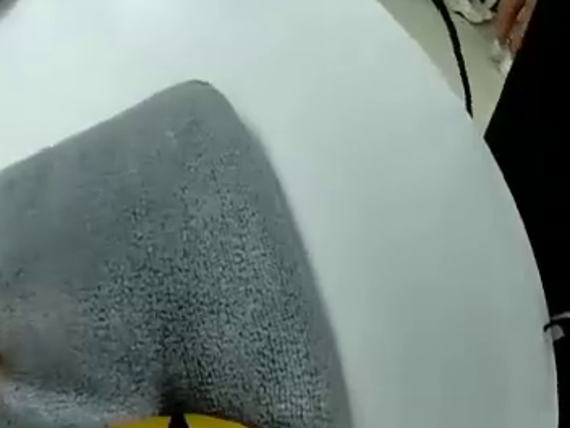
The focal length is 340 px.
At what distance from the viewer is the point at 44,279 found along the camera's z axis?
0.380 ft

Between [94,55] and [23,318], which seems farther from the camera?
[94,55]

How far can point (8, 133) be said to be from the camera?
0.177 m

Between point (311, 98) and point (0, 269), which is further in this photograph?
point (311, 98)

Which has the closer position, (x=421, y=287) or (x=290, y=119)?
(x=421, y=287)

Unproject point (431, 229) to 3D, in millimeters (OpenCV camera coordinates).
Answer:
(69, 5, 149)

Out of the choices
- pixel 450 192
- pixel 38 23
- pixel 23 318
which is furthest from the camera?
pixel 38 23

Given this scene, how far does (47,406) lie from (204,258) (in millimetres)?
86

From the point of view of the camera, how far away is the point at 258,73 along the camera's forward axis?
19.2 centimetres

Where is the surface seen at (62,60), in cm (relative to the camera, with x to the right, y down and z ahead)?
(-16.6, -13.2, 21.3)

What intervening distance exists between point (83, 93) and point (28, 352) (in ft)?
0.554

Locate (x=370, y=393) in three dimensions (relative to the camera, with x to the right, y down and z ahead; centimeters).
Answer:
(3.6, 6.5, 11.5)

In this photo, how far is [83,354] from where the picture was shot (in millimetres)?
104

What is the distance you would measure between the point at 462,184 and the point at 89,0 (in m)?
0.365

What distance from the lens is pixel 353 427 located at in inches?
4.27

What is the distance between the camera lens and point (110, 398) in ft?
0.319

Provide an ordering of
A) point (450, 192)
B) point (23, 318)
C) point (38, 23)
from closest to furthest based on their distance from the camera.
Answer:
point (23, 318) < point (450, 192) < point (38, 23)

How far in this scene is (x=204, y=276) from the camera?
0.400 ft

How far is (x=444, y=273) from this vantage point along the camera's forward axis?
14.0 cm

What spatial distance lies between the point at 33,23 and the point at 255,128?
0.316 m

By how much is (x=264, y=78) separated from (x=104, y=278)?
14.0 cm

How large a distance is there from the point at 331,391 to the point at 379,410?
0.90 inches

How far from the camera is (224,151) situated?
14.9cm
